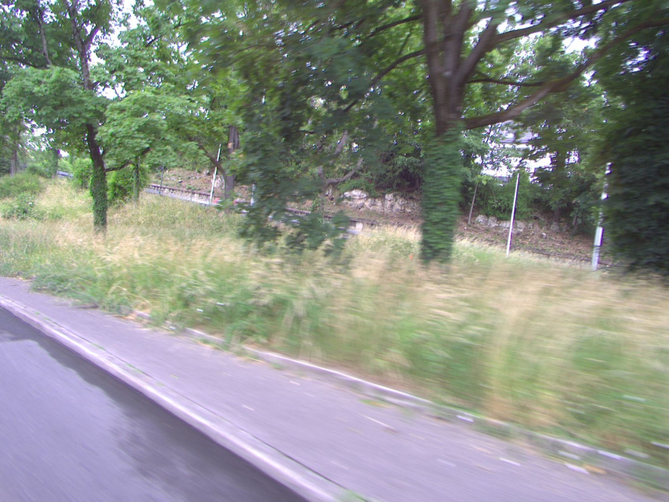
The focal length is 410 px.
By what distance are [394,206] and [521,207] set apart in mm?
12378

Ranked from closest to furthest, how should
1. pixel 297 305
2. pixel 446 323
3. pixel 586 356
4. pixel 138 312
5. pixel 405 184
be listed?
1. pixel 586 356
2. pixel 446 323
3. pixel 297 305
4. pixel 138 312
5. pixel 405 184

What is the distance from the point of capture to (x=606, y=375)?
3.86 meters

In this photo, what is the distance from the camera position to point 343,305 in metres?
5.04

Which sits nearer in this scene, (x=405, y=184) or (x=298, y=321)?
(x=298, y=321)

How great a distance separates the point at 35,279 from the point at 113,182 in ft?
82.3

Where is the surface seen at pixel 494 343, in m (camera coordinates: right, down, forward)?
(1.64, 0.91, 4.16)

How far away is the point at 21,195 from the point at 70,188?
6.92m

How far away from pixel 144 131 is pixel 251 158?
5.52 metres

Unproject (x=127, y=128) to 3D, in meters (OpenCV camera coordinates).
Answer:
(-5.92, -3.38, 12.07)

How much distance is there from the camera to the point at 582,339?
4.31 meters

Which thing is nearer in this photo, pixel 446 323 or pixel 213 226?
pixel 446 323

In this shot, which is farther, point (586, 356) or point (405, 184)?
point (405, 184)

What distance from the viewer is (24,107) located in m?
12.9

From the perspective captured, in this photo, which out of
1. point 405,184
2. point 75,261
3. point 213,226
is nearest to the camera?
point 75,261

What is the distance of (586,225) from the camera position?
4060cm

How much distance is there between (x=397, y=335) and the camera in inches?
194

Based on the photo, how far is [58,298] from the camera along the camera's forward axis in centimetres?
825

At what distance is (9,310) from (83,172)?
31.8 metres

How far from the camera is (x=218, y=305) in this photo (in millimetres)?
5909

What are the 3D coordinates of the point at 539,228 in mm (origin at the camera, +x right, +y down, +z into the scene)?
(20286, -2104, 40340)

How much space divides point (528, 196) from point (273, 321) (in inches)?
1582

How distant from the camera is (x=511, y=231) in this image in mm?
40149
